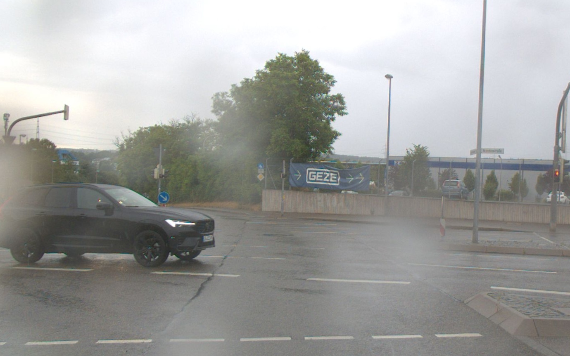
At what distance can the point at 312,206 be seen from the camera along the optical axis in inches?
1723

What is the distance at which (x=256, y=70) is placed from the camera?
53.4 metres

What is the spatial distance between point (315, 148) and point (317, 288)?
3878 centimetres

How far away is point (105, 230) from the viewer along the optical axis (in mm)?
14024

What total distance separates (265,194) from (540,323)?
40039 millimetres

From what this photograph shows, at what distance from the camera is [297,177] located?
44996mm

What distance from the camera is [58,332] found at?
7486 millimetres

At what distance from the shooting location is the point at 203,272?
12.5 meters

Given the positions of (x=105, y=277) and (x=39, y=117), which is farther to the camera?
(x=39, y=117)

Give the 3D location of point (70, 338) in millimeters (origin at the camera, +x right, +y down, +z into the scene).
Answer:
(-2202, 1579, 7014)

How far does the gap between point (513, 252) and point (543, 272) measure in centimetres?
482

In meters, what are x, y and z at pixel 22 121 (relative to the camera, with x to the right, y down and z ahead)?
(-16.23, -3.31, 42.73)

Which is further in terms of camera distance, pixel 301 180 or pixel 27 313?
pixel 301 180

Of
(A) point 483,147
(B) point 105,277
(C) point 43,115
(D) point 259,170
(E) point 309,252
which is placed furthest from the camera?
(D) point 259,170

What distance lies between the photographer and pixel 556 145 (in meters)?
30.6

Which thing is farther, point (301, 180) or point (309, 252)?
point (301, 180)

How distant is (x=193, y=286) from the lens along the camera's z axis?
35.0 feet

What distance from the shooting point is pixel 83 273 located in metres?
12.6

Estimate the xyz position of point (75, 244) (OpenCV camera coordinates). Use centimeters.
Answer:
(-430, 130, 1411)

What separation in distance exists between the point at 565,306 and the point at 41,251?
34.9ft

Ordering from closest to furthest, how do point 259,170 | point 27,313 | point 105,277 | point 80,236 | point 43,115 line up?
point 27,313 → point 105,277 → point 80,236 → point 43,115 → point 259,170

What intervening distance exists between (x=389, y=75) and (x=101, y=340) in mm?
33345

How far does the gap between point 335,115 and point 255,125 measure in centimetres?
620
